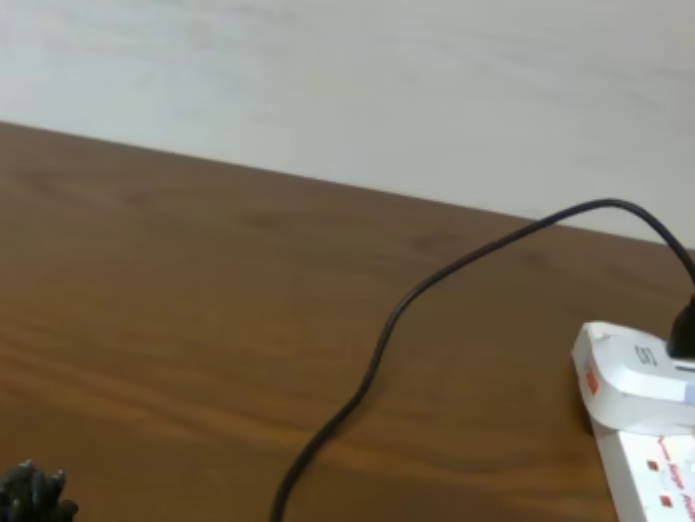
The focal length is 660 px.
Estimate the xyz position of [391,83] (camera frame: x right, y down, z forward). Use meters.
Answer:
(0.039, -0.154, 0.571)

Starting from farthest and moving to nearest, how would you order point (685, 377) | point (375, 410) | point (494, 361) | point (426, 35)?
point (426, 35) → point (494, 361) → point (375, 410) → point (685, 377)

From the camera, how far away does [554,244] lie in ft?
1.801

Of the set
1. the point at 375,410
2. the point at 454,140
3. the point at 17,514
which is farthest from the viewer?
the point at 454,140

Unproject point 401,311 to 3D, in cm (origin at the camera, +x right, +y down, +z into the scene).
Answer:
(3.7, 3.4, 43.4)

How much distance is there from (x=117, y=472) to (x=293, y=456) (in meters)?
0.081

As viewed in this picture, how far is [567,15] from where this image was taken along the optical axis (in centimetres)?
52.5

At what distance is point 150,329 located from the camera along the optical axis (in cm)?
39.0

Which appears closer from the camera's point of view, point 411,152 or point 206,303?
point 206,303

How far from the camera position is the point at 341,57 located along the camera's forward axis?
56.5 centimetres

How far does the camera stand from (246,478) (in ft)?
0.987

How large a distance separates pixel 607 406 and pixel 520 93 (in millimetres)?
325

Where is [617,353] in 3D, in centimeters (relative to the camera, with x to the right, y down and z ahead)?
(13.7, 4.7, 32.7)

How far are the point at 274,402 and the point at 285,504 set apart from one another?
0.067 m

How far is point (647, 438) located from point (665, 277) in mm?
247

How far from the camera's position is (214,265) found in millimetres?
462

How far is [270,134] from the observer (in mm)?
604

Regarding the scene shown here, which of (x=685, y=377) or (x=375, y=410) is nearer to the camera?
(x=685, y=377)

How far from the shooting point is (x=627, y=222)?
1.960 ft

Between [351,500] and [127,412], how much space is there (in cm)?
12.2

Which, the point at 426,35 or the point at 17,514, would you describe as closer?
the point at 17,514

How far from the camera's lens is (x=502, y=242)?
536 millimetres

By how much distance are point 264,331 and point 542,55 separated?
0.334 m
